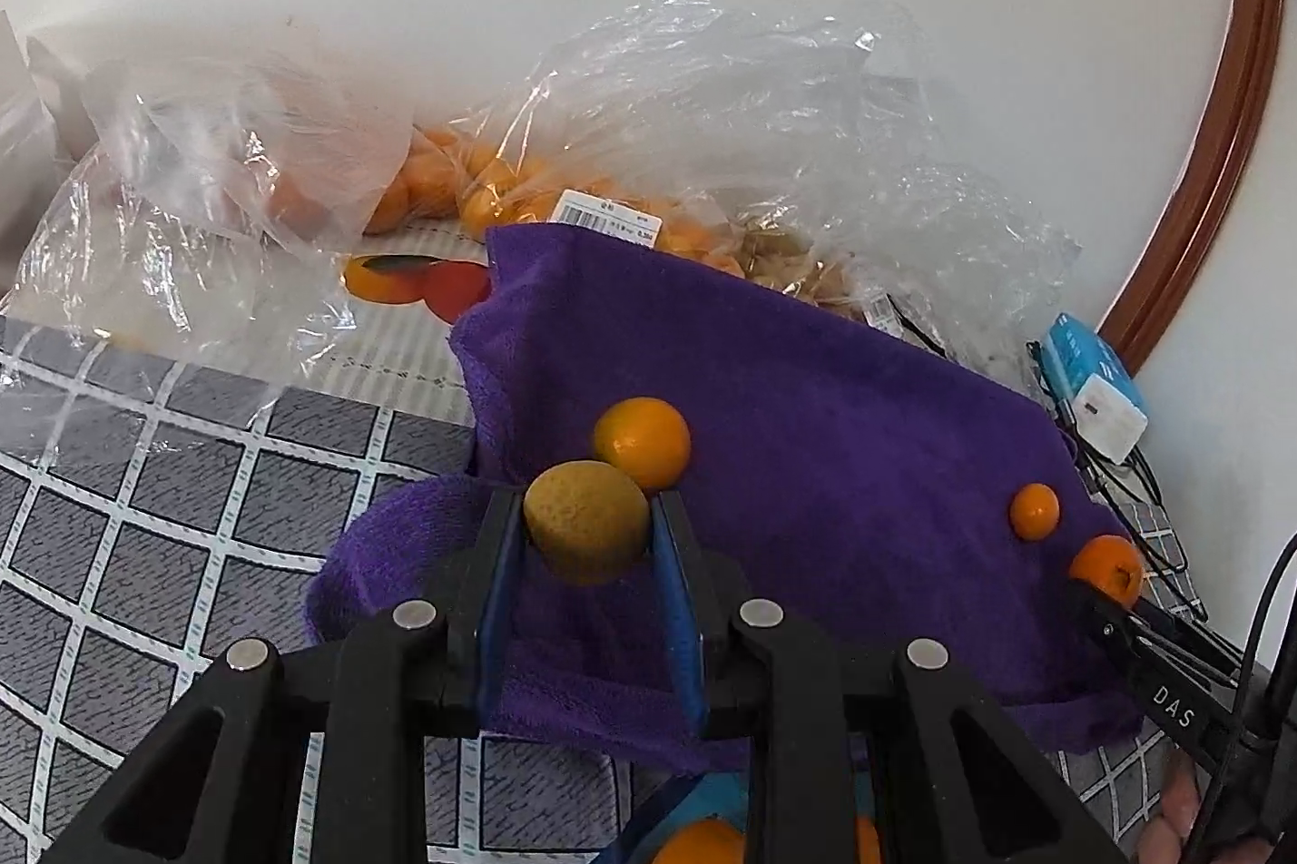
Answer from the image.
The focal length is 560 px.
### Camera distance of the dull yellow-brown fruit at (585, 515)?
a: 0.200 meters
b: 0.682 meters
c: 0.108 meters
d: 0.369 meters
c

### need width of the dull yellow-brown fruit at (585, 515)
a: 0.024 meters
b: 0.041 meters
a

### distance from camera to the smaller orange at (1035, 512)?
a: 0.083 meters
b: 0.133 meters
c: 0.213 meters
c

